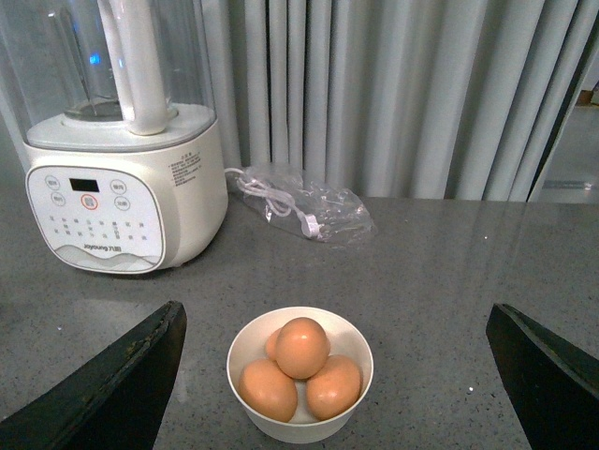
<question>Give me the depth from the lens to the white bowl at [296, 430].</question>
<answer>26.3 centimetres.</answer>
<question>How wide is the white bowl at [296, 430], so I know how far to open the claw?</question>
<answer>11.5 centimetres.</answer>
